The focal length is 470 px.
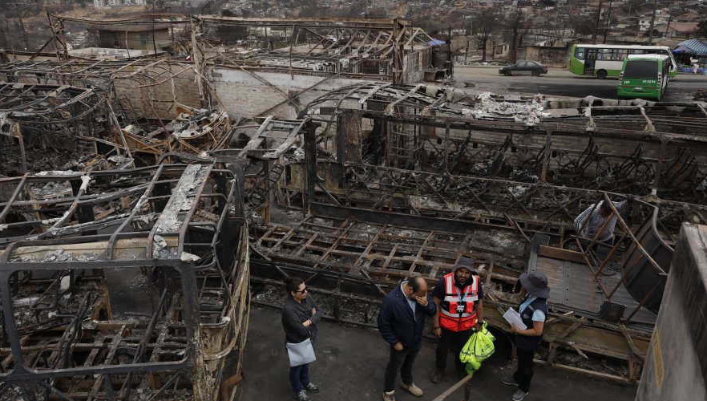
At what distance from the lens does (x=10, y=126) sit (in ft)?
31.9

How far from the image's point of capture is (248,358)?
23.0 ft

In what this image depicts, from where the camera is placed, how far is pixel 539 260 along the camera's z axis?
8.09 metres

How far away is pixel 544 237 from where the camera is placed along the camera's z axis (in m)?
8.38

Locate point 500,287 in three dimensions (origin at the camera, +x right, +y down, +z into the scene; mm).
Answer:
(2424, 1433, 7762)

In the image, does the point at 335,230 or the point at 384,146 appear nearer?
the point at 335,230

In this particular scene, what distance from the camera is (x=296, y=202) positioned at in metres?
13.1

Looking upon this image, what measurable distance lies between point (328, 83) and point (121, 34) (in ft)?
72.1

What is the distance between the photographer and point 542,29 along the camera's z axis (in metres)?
54.6

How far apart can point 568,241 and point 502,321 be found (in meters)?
3.90

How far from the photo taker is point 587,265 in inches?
311

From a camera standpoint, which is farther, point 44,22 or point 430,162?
point 44,22

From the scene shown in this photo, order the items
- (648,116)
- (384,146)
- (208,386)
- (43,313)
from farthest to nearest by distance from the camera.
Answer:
(384,146), (648,116), (43,313), (208,386)

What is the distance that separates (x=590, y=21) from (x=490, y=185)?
169 feet

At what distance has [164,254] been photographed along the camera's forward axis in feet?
13.8

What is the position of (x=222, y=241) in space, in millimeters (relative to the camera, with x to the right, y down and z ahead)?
(-2114, 653, 7590)

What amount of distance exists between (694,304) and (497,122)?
7.62 meters

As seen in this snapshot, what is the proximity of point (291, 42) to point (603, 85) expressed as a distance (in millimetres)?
19039

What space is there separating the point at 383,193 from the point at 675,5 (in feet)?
265

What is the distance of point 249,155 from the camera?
894cm

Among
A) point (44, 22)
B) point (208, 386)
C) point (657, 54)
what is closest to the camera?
point (208, 386)

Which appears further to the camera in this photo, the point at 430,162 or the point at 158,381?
the point at 430,162

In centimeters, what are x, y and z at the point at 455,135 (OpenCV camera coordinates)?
(354, -226, 1630)
